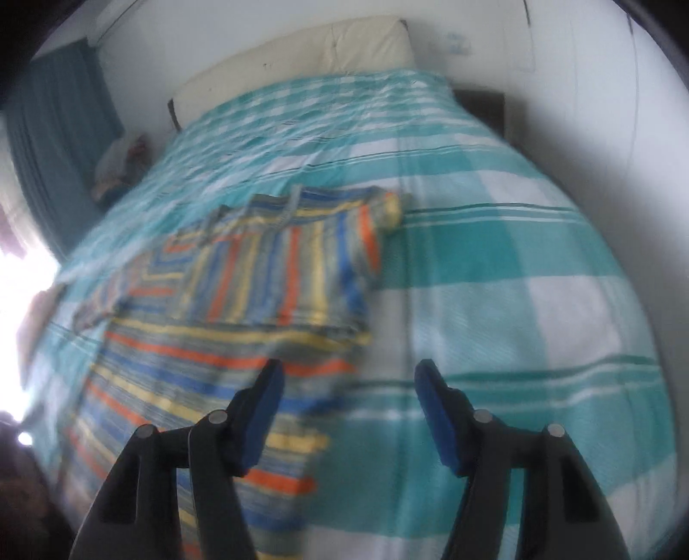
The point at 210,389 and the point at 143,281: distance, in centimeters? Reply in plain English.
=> The distance from the point at 210,389 to the point at 143,281 is 28.3 centimetres.
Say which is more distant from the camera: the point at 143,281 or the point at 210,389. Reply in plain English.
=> Between the point at 143,281 and the point at 210,389, the object deeper in the scene is the point at 143,281.
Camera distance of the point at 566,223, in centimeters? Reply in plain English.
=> The camera depth at the point at 566,223 is 19.1 centimetres.
